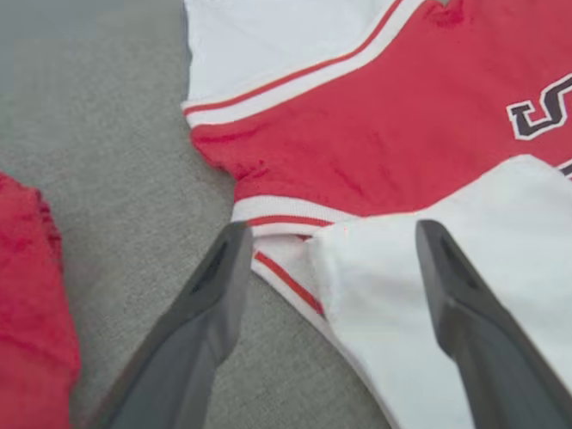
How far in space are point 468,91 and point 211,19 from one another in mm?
150

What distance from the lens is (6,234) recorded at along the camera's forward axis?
0.145 metres

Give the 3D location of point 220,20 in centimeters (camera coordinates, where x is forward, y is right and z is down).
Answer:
(24.5, -3.7, -11.1)

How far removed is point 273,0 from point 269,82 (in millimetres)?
81

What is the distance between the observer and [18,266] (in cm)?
14.4

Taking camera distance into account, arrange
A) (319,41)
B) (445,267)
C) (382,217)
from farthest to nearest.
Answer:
(319,41)
(382,217)
(445,267)

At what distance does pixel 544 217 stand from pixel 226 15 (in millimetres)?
205

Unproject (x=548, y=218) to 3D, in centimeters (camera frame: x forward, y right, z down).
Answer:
(16.6, 11.1, 0.2)

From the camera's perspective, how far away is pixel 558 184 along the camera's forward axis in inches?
6.70

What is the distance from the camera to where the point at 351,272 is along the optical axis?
0.152 meters

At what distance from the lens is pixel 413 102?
208mm

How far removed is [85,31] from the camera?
26.0cm

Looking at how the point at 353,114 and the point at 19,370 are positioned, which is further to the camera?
the point at 353,114

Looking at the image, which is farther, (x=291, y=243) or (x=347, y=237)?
(x=291, y=243)

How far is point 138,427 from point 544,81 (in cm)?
24.5

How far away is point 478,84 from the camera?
0.702ft

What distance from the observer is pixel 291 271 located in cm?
17.1

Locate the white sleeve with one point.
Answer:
(482, 261)
